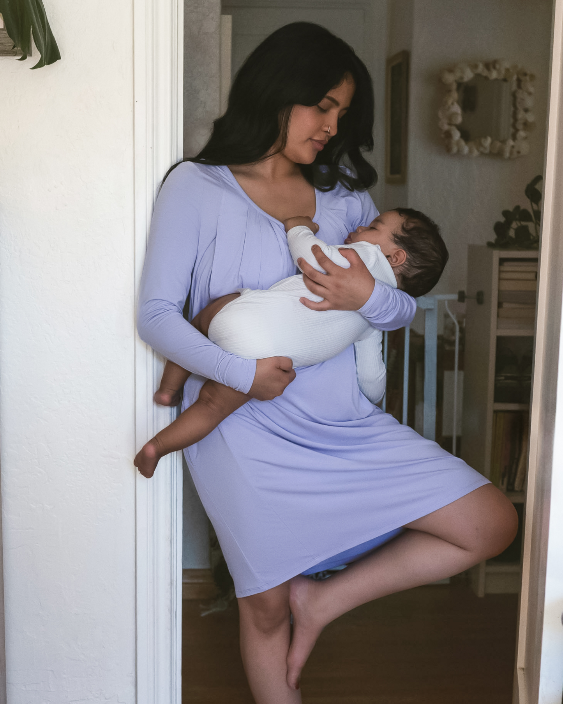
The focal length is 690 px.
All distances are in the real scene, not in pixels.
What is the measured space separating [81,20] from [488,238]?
2620 mm

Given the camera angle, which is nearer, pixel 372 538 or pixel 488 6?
pixel 372 538

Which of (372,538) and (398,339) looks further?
(398,339)

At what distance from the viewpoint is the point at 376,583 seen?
62.9 inches

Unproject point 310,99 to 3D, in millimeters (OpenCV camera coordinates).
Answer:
(65, -560, 1528)

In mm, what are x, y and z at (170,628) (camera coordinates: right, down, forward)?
(-273, 681, 1698)

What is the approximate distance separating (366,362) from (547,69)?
2.61 meters

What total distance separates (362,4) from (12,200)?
104 inches

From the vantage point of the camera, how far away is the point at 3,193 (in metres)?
1.53

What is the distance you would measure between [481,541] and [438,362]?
6.87 ft

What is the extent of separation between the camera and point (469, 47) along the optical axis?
3.52 m

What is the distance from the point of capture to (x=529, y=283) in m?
2.74

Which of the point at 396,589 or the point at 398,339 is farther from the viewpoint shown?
the point at 398,339

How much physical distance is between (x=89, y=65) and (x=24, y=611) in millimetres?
1272

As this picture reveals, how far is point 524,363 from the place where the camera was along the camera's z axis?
297 cm

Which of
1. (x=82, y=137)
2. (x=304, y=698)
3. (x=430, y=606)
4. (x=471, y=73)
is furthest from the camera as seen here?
(x=471, y=73)

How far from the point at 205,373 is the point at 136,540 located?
20.4 inches

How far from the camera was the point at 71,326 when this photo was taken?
1594mm

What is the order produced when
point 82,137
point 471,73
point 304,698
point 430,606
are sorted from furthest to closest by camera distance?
point 471,73 > point 430,606 > point 304,698 > point 82,137

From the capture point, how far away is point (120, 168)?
1.55 m

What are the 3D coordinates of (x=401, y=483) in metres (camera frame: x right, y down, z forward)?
(0.27, 0.29, 1.55)

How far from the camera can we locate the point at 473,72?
3412 mm

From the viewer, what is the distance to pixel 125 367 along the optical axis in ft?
5.30
